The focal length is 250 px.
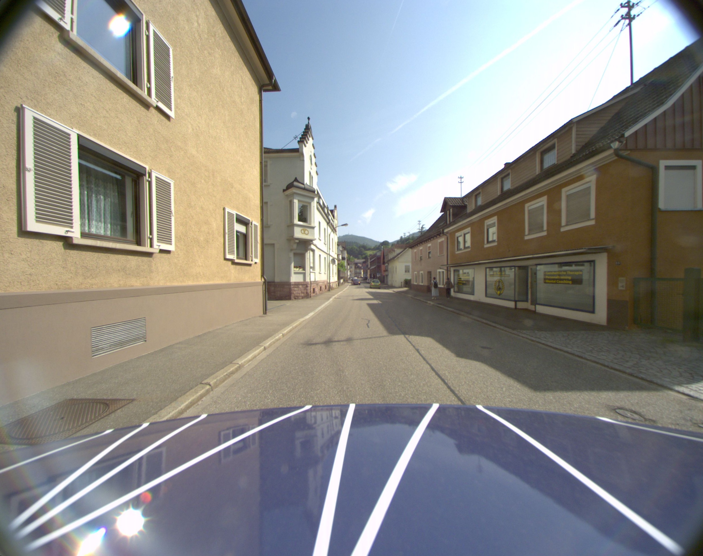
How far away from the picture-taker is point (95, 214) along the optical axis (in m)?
4.36

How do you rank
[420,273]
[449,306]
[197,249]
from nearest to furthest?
[197,249] → [449,306] → [420,273]

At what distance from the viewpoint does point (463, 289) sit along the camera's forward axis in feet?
63.1

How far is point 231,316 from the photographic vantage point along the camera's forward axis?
7713 mm

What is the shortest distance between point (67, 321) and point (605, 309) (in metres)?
12.4

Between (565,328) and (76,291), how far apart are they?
40.0 ft

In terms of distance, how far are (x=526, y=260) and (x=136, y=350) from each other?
12.1 m

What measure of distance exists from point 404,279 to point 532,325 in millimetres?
33732

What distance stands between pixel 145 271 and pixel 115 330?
3.89ft

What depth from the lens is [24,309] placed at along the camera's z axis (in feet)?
9.82

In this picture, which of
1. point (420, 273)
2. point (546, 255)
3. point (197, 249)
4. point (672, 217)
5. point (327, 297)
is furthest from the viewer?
point (420, 273)

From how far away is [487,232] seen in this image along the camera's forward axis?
1405cm

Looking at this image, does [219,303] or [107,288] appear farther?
[219,303]

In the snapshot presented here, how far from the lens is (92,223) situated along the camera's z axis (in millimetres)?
4298

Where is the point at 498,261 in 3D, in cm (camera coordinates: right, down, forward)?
(688, -91, 1168)

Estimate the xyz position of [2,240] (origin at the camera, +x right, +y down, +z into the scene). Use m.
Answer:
(-4.07, -0.47, 2.87)

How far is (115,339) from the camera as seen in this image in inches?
162

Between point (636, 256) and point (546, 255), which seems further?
point (546, 255)

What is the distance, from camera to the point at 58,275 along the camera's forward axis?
3.38 metres

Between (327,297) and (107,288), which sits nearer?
(107,288)

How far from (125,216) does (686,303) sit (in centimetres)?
1210

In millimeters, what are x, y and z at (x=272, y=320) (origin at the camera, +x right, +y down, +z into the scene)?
(-3132, 1539, 9684)

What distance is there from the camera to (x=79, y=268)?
3637 mm
